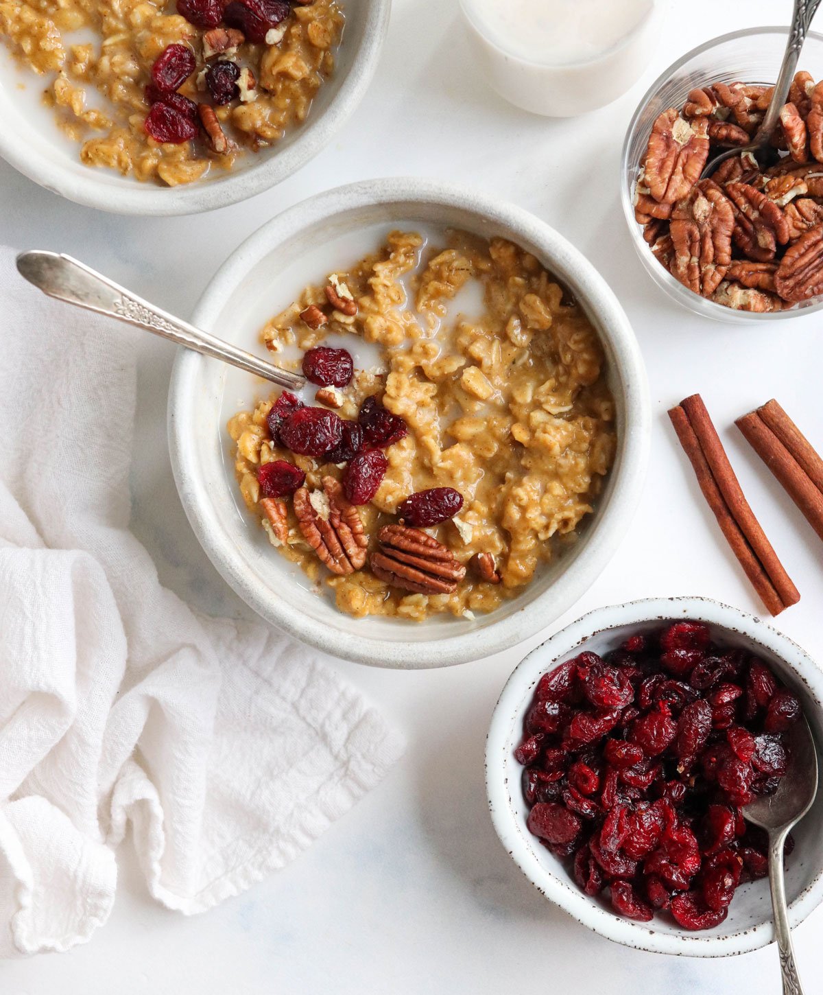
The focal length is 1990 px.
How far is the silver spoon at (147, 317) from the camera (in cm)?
59.8
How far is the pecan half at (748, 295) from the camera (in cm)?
63.8
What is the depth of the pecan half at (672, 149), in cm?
64.1
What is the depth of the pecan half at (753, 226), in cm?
63.6
